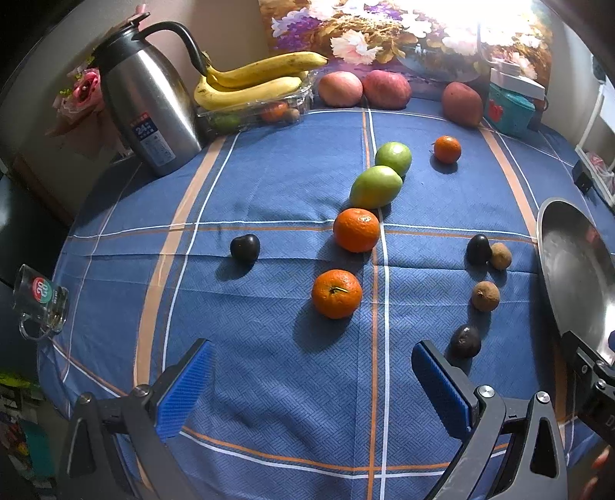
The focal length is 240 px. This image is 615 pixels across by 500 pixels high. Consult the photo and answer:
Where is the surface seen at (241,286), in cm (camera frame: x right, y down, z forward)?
(-6.1, 1.4, 20.2)

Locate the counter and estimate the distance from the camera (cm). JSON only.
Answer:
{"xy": [269, 184], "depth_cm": 25.0}

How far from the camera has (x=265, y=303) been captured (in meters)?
0.194

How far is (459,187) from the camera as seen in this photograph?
0.717ft

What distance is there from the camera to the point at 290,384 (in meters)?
0.163

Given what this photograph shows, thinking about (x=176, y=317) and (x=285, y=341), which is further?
(x=176, y=317)

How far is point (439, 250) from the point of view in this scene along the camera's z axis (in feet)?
0.627

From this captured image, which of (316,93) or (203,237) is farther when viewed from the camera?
(316,93)

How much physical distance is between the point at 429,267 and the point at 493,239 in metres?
0.090

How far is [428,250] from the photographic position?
0.631 feet

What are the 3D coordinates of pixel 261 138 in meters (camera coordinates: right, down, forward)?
(-0.071, -0.191, 0.297)

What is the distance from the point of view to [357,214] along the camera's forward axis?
0.600ft

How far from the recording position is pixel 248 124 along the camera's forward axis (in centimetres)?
30.7

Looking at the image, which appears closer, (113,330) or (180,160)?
(113,330)

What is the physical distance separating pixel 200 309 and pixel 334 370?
0.427 feet

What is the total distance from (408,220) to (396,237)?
0.024 metres

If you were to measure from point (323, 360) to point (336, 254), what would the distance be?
0.295ft

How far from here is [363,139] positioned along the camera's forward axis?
26.7 centimetres
